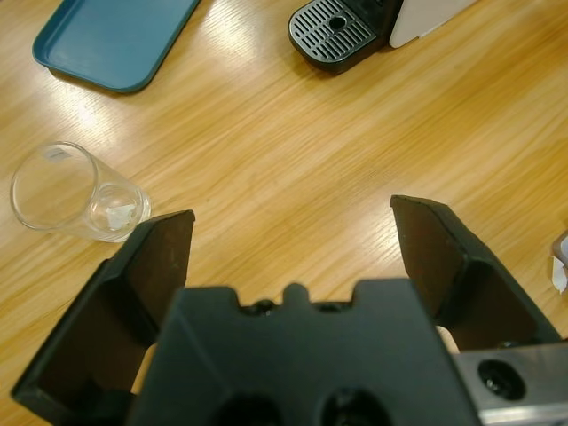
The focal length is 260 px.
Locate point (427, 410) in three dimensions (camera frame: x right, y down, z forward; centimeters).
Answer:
(2.0, 2.7, 3.9)

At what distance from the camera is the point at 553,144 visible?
0.936 feet

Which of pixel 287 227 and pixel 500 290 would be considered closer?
pixel 500 290

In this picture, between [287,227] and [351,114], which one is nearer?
[287,227]

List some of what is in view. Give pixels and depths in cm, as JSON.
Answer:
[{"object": "tumbler", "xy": [74, 191], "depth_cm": 26.5}]

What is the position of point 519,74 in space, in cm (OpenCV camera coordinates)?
(27.1, -18.4, 30.2)

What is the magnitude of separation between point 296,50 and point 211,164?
172 millimetres

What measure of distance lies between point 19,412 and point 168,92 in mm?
367

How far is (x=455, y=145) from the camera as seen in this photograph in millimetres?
287

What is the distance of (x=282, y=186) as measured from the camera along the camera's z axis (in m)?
0.28

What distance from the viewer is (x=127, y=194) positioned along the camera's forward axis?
247mm

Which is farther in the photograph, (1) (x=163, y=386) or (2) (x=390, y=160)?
(2) (x=390, y=160)

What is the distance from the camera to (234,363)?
43 mm

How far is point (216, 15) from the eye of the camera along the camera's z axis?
32.5 cm

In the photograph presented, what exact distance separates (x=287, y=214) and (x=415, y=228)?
0.18 meters

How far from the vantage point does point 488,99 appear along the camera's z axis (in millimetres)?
296

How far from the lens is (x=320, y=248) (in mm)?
268

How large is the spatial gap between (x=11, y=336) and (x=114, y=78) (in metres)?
0.30
